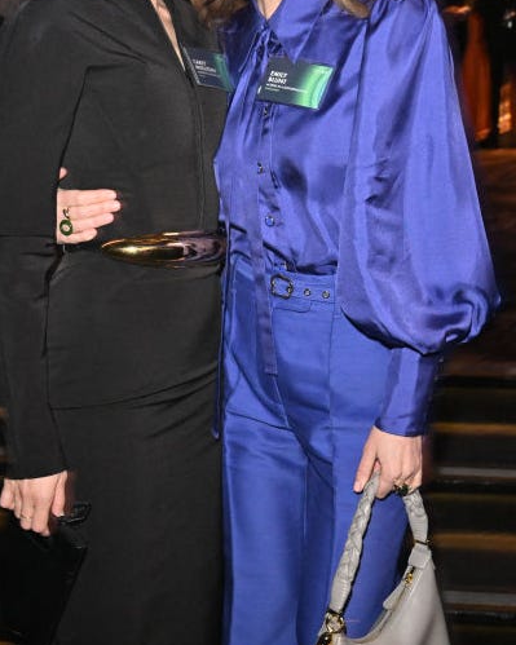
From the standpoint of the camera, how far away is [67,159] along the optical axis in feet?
5.30

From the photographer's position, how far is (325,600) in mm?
1765

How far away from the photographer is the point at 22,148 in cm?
152

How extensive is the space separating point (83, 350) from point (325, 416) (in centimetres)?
40

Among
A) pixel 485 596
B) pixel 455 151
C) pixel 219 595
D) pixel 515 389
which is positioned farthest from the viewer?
pixel 515 389

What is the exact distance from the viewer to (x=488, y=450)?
136 inches

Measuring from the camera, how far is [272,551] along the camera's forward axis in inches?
72.0

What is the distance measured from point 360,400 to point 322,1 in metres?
0.63

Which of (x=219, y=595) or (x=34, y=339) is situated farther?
(x=219, y=595)

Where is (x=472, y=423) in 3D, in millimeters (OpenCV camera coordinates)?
(723, 338, 3594)

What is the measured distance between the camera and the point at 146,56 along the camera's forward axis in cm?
160

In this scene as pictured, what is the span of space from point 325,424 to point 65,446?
425mm

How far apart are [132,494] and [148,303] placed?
322 mm

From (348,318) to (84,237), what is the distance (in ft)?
1.40

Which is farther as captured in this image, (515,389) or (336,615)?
(515,389)

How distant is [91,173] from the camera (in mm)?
1620

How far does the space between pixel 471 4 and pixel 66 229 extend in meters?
7.24

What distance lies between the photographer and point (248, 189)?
1.66 m

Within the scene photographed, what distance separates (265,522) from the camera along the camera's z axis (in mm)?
1818

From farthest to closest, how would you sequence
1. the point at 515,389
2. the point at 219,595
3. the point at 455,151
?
the point at 515,389 > the point at 219,595 > the point at 455,151

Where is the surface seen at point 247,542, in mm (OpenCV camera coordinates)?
(-19, 379, 1839)

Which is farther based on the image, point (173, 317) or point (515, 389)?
point (515, 389)

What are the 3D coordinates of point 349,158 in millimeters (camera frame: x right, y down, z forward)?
(136, -243, 1543)
